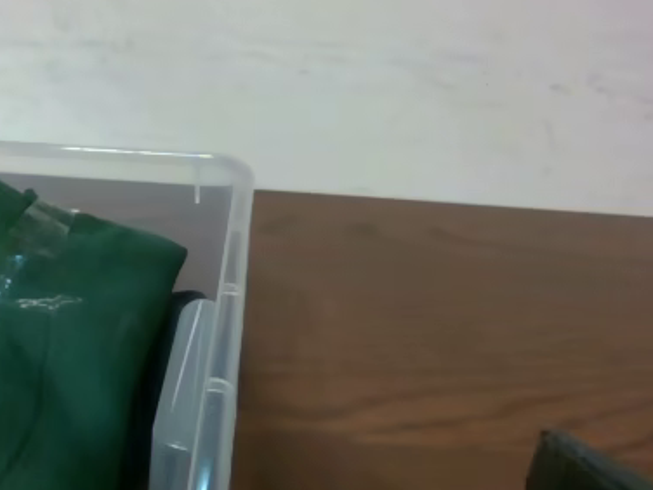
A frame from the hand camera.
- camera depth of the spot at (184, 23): 0.509 m
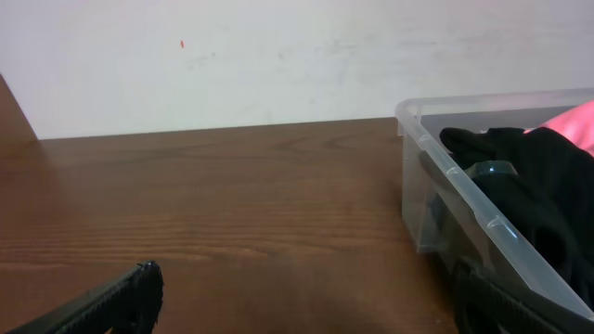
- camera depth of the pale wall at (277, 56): 0.546 m
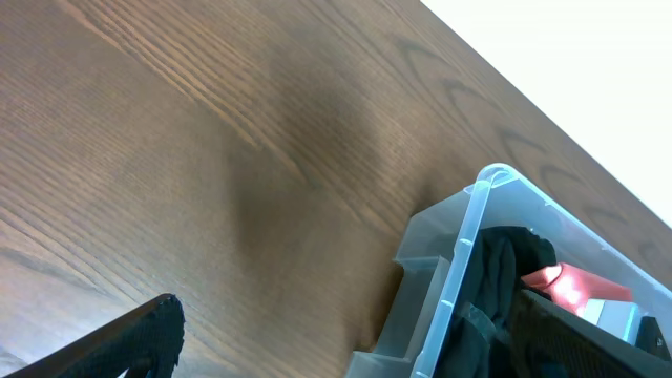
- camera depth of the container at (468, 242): 0.259 m
